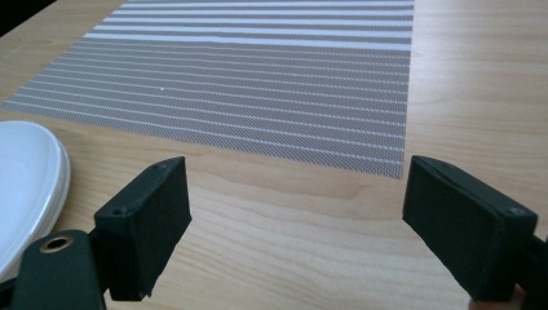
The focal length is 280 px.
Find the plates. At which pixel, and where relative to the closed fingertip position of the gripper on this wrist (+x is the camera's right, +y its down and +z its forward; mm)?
[25,175], offset (-223, 11, 128)

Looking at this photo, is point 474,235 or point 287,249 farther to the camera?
point 287,249

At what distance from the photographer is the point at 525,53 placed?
0.808 feet

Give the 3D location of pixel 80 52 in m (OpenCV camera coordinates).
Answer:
(-0.267, -0.142, 0.387)

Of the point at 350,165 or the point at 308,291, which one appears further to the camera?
the point at 350,165

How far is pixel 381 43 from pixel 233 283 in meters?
0.264

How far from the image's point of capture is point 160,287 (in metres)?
0.176

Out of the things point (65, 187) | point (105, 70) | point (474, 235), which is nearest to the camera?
point (474, 235)

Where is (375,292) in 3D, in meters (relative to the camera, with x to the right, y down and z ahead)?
(0.057, 0.077, 0.155)

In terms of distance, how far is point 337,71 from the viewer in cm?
27.3

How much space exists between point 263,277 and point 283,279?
0.042 feet

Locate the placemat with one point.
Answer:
(259, 83)

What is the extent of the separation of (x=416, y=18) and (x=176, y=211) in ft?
1.093

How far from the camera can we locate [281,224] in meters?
0.188

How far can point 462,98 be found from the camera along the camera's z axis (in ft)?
0.747

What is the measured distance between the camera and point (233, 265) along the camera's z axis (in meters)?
0.177

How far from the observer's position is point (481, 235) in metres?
0.066

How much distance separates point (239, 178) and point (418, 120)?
0.484 ft

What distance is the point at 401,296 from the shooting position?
0.499 feet
